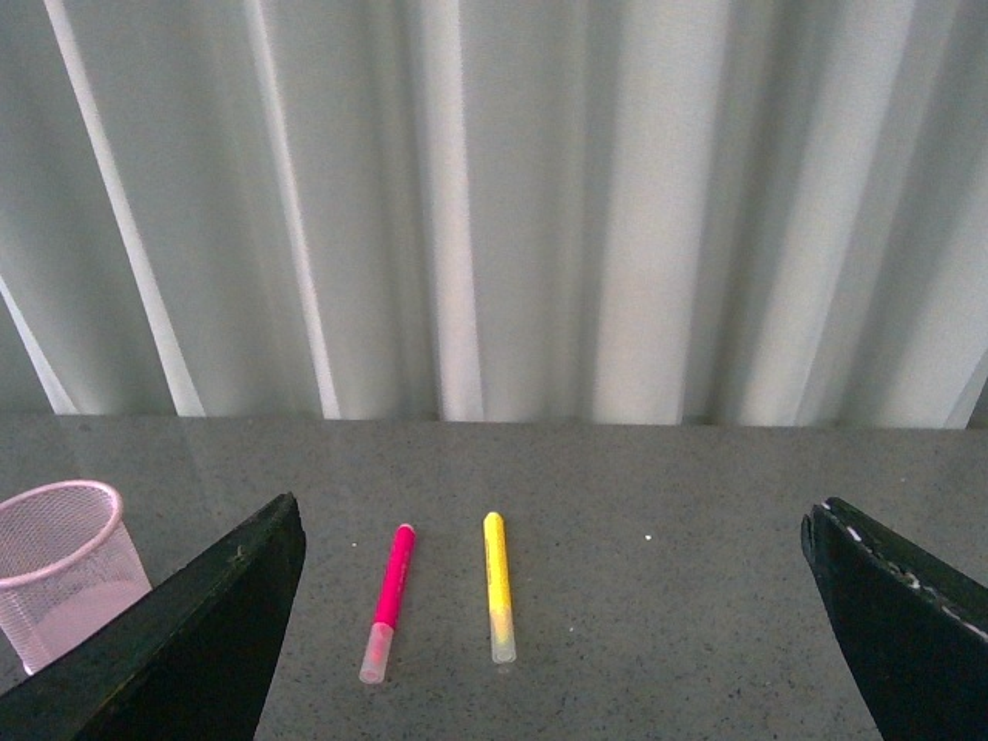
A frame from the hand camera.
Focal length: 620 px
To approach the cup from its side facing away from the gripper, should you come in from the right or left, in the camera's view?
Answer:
left
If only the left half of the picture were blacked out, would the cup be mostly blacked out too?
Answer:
yes
